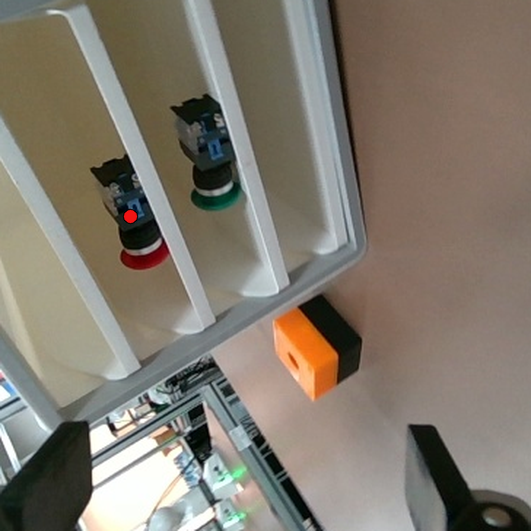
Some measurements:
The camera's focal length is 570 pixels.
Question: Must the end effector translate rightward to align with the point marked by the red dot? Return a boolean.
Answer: False

